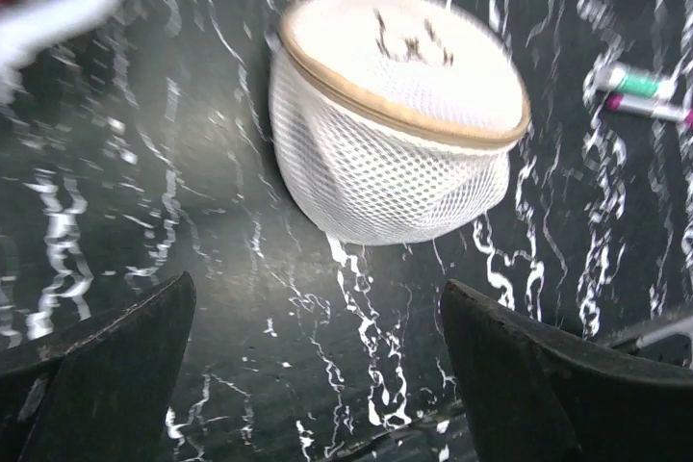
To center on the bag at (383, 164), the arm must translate right.
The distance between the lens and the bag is nine inches.
